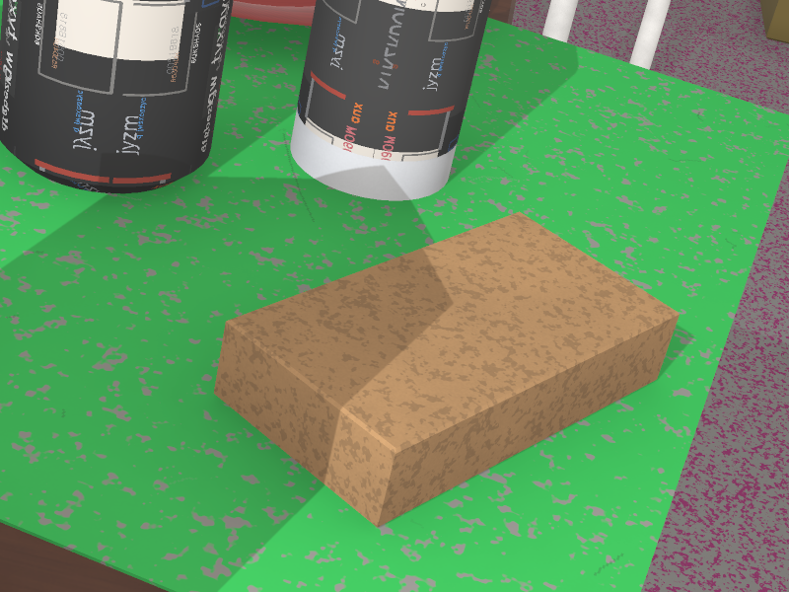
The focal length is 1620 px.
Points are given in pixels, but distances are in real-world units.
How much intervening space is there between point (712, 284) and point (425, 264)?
0.395ft

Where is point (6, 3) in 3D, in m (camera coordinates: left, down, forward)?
(0.116, -0.087, 0.484)

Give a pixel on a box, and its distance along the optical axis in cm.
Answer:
(441, 361), 41.7 cm

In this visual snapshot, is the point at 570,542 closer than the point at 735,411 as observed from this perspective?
Yes

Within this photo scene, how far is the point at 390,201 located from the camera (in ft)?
1.750

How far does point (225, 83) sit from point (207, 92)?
0.085m

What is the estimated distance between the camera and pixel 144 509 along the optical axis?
385 mm

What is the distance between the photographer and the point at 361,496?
39.6 cm

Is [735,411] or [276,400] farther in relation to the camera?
[735,411]

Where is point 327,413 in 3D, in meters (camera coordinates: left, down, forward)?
(0.016, 0.029, 0.396)

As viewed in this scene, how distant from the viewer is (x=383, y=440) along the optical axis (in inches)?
15.16

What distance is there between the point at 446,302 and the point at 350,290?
0.087 feet

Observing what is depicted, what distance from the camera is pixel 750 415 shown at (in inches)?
65.51

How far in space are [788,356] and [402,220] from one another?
132.6 centimetres

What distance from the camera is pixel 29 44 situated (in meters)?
0.477

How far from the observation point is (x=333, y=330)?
41.9cm

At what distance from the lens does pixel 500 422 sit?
41.4cm

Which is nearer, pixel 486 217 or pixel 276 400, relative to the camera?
pixel 276 400
